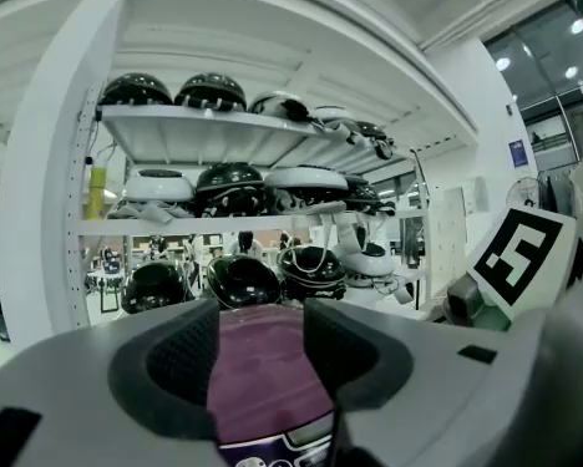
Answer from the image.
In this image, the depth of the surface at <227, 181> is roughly 616 millimeters.
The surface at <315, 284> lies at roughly 906 millimeters from the camera.
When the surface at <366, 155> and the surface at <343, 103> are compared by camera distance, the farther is the surface at <343, 103>.
